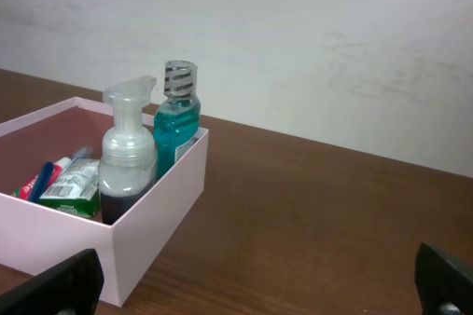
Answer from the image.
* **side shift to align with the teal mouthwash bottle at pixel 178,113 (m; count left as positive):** +0.070
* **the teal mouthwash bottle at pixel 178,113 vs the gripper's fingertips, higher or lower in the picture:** higher
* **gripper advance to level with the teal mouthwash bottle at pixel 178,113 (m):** 0.218
